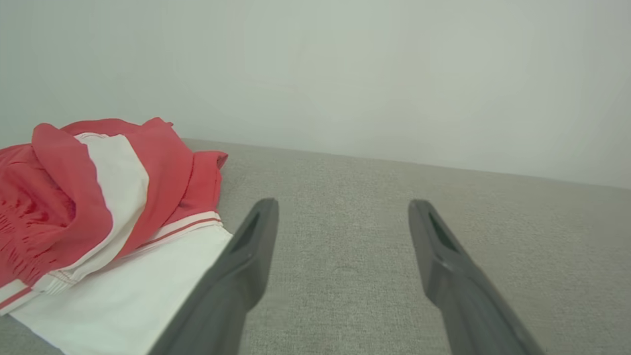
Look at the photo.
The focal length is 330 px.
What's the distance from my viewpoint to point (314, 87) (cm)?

Around 62.5cm.

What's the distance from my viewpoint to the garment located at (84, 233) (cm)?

Around 21.8cm.

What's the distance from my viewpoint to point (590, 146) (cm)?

Around 67.9cm.

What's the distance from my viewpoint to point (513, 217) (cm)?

Around 37.9cm.

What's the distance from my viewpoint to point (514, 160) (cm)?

Around 69.4cm.

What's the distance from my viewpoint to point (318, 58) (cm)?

Around 60.2cm.

